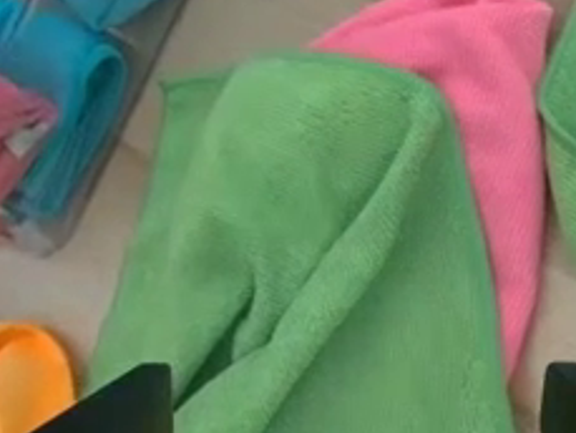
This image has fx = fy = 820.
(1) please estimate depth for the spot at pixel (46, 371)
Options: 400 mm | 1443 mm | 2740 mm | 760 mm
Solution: 400 mm
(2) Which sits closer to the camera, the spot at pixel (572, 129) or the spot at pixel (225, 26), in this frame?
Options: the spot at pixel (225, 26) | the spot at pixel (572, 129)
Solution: the spot at pixel (572, 129)
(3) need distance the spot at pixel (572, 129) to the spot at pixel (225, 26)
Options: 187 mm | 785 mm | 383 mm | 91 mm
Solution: 187 mm
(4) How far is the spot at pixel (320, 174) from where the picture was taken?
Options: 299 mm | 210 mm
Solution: 299 mm
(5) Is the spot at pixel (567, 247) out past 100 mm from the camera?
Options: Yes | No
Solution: Yes
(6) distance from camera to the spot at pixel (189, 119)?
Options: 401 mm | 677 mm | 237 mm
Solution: 401 mm
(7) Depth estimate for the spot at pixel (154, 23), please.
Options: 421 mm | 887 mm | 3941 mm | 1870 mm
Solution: 421 mm
